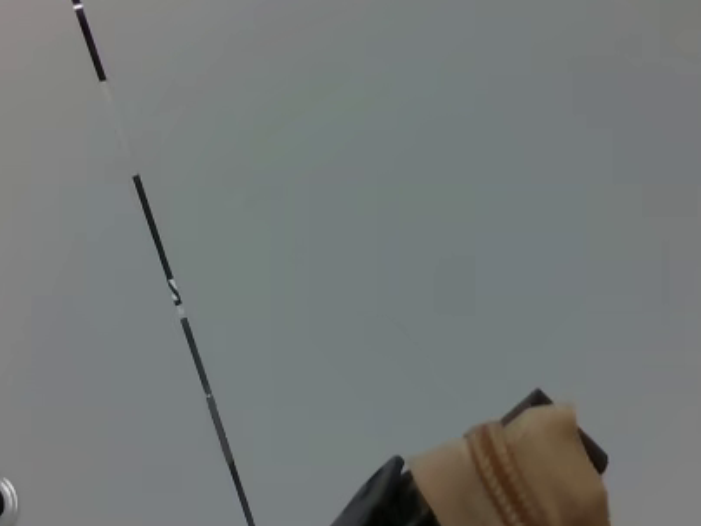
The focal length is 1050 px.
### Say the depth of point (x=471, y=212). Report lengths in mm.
640 mm.

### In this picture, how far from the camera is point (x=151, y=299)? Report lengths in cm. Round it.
62 cm.

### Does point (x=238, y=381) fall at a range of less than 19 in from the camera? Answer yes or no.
No.

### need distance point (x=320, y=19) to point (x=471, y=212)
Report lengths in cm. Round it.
15 cm.

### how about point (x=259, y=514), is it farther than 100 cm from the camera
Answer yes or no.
No.

